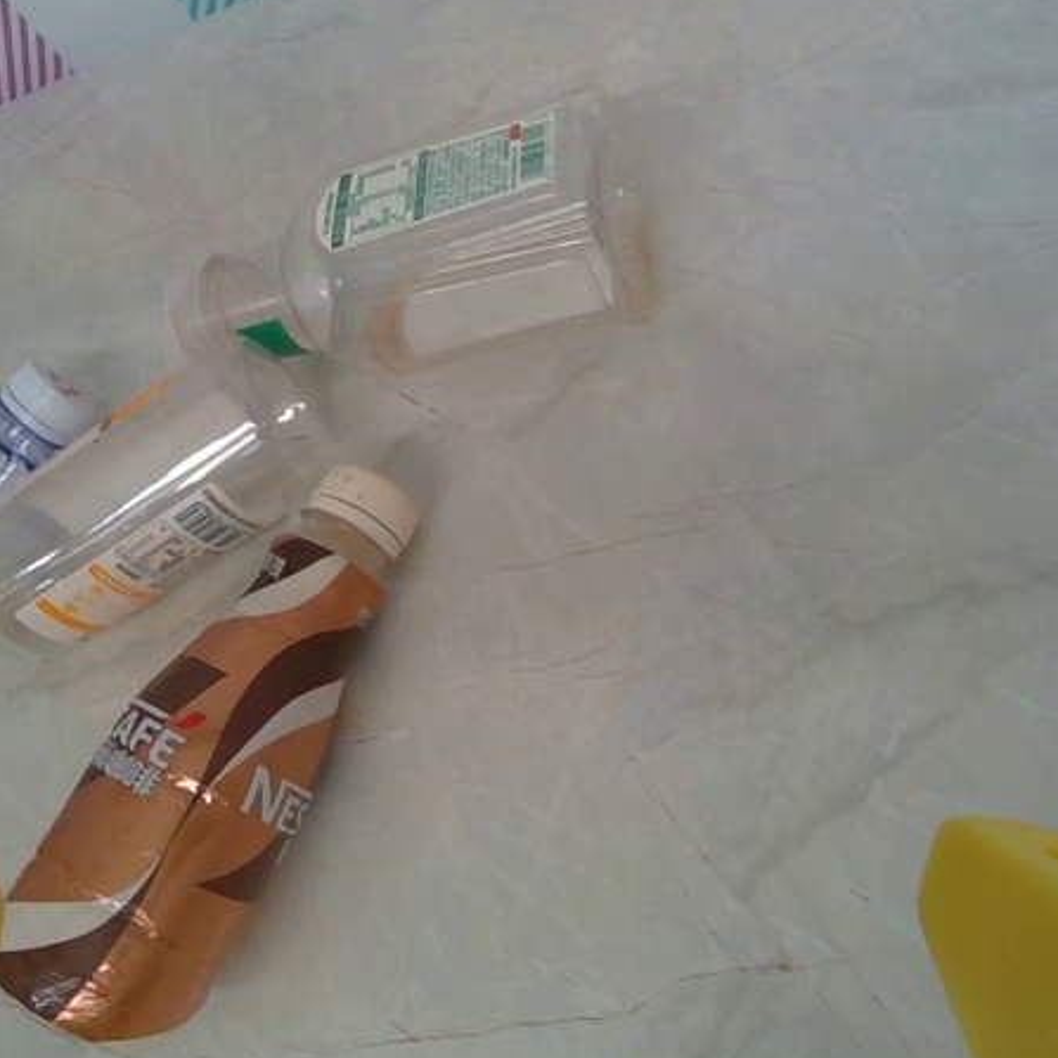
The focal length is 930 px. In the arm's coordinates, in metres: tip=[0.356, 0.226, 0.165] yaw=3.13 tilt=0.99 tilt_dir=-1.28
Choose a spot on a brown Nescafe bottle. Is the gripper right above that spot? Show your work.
Brown Nescafe bottle: pixel (204, 779)
Where the gripper would land: (728, 936)
Offset right in the image ≈ -0.117 m
Offset up in the image ≈ 0.039 m
Image right, in the arm's axes = (cos(yaw), sin(yaw)) = (cos(3.13), sin(3.13)) = (-1.000, 0.012)
Image up, in the arm's axes = (-sin(yaw), cos(yaw)) = (-0.012, -1.000)
Move = offset right · image right + offset up · image up = -0.117 · (-1.000, 0.012) + 0.039 · (-0.012, -1.000) = (0.117, -0.040) m
Target = tip + move = (0.356, 0.226) + (0.117, -0.040) = (0.473, 0.186) m
Distance to move = √(0.117² + (-0.040)²) = 0.124 m
Lined up (within 0.02 m)? 0.124 ≥ 0.02, so no
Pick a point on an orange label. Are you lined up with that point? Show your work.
Orange label: pixel (102, 592)
Where the gripper would land: (728, 936)
Offset right in the image ≈ -0.176 m
Offset up in the image ≈ 0.105 m
Image right, in the arm's axes = (cos(yaw), sin(yaw)) = (cos(3.13), sin(3.13)) = (-1.000, 0.012)
Image up, in the arm's axes = (-sin(yaw), cos(yaw)) = (-0.012, -1.000)
Move = offset right · image right + offset up · image up = -0.176 · (-1.000, 0.012) + 0.105 · (-0.012, -1.000) = (0.175, -0.107) m
Target = tip + move = (0.356, 0.226) + (0.175, -0.107) = (0.531, 0.119) m
Distance to move = √(0.175² + (-0.107)²) = 0.205 m
Lined up (within 0.02 m)? 0.205 ≥ 0.02, so no
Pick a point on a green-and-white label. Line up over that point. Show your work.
Green-and-white label: pixel (439, 181)
Where the gripper would land: (728, 936)
Offset right in the image ≈ -0.042 m
Offset up in the image ≈ 0.198 m
Image right, in the arm's axes = (cos(yaw), sin(yaw)) = (cos(3.13), sin(3.13)) = (-1.000, 0.012)
Image up, in the arm's axes = (-sin(yaw), cos(yaw)) = (-0.012, -1.000)
Move = offset right · image right + offset up · image up = -0.042 · (-1.000, 0.012) + 0.198 · (-0.012, -1.000) = (0.040, -0.199) m
Target = tip + move = (0.356, 0.226) + (0.040, -0.199) = (0.396, 0.027) m
Distance to move = √(0.040² + (-0.199)²) = 0.203 m
Already lined up (within 0.02 m)? 0.203 ≥ 0.02, so no
